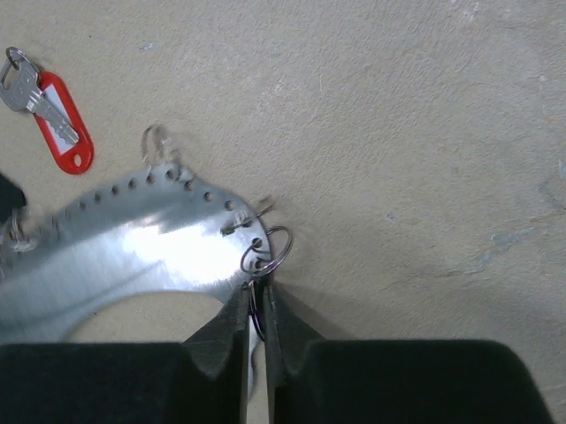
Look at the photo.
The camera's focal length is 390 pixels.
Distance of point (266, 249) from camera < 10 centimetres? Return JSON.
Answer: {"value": false}
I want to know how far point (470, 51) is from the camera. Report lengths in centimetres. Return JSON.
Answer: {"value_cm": 12.4}
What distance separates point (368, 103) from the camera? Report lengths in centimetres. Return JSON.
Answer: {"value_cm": 13.4}
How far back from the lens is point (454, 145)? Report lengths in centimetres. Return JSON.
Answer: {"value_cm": 12.9}
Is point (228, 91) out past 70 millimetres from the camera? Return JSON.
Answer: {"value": true}
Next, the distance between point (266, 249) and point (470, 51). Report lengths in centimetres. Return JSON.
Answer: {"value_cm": 9.6}
